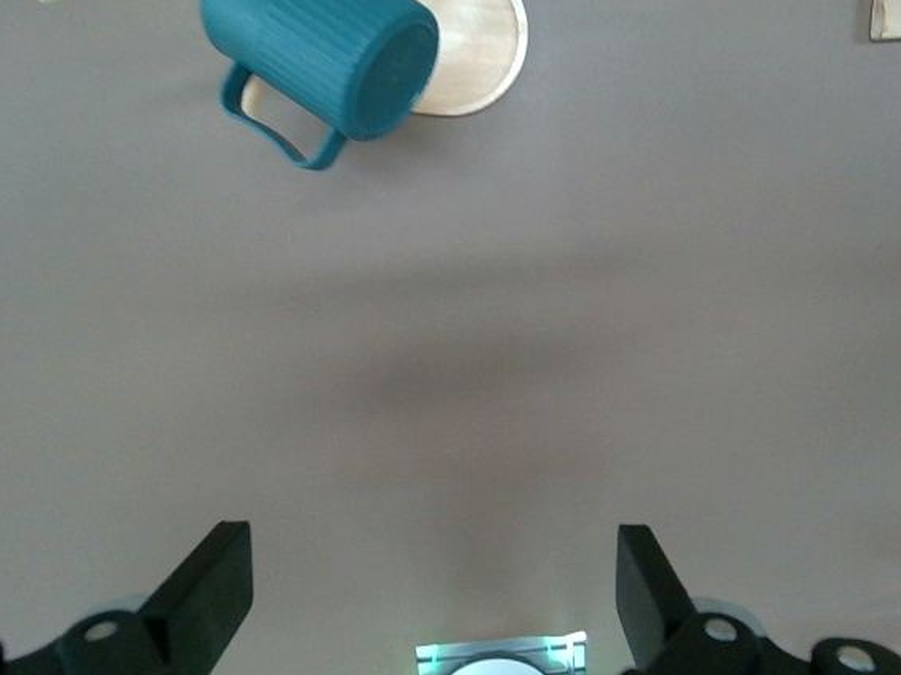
**Question:** How close are the fingertips to the dark teal cup at pixel (306,21), distance-wise?
**Answer:** Around 24 cm to the dark teal cup at pixel (306,21).

